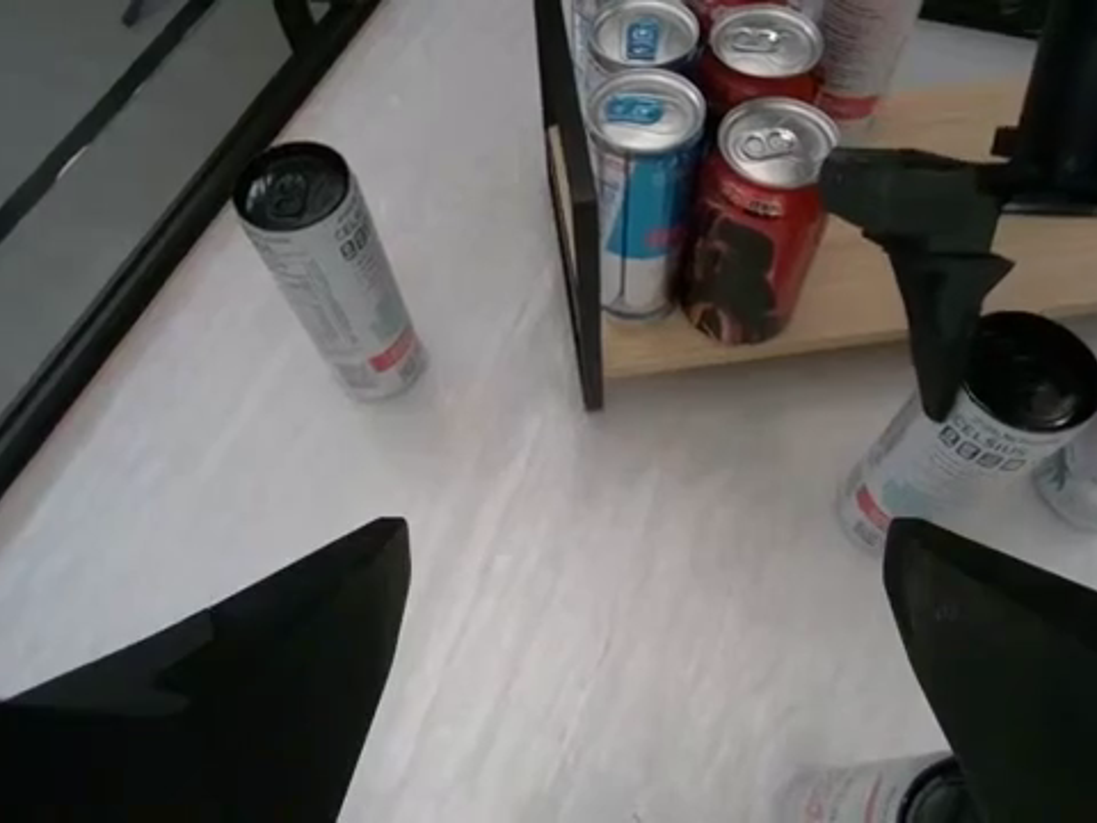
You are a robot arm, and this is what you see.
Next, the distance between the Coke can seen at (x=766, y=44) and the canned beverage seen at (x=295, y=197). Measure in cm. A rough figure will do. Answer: The distance of the Coke can seen at (x=766, y=44) from the canned beverage seen at (x=295, y=197) is about 23 centimetres.
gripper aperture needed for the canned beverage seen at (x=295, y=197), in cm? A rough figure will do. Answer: The width across the canned beverage seen at (x=295, y=197) works out to 5 centimetres.
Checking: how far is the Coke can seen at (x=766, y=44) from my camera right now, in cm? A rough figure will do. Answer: The range from the camera to the Coke can seen at (x=766, y=44) is 35 centimetres.
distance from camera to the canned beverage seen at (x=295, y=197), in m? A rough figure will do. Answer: The canned beverage seen at (x=295, y=197) sits 0.33 metres from the camera.
